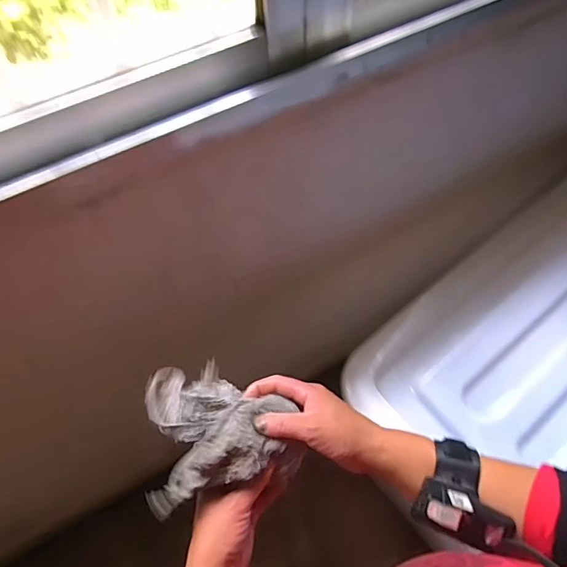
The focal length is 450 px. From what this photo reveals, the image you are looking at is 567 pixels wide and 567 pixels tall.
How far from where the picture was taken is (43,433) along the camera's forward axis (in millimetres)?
1188

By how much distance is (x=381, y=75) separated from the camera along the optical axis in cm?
53.2

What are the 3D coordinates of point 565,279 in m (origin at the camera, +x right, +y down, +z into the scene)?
(0.479, -0.007, 0.771)

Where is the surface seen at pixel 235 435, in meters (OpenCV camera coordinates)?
(-0.041, 0.131, 0.391)

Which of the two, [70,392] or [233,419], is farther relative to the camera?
[70,392]

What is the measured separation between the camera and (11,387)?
113.6 centimetres

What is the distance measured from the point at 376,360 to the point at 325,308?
23.6cm

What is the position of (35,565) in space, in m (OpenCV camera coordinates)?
(-0.582, 0.663, 1.066)

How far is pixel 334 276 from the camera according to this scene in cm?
92.8

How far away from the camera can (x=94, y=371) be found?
1.216m

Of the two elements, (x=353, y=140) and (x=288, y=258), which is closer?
(x=353, y=140)

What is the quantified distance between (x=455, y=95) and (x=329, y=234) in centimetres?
32.9

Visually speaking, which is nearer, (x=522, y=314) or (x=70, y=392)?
(x=522, y=314)

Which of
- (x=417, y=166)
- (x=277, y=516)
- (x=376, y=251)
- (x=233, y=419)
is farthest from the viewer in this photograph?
(x=277, y=516)

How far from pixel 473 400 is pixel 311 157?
0.503 m

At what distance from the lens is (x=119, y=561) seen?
1.114 m

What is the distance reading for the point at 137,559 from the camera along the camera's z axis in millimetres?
1125

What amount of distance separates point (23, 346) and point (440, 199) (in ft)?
3.371

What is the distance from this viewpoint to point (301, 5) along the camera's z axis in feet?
1.487

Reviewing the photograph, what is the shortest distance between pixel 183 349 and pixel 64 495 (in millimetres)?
547

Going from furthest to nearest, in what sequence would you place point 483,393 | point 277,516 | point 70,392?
point 70,392 → point 277,516 → point 483,393

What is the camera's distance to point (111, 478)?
1.182 meters

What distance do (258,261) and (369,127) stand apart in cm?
32.6
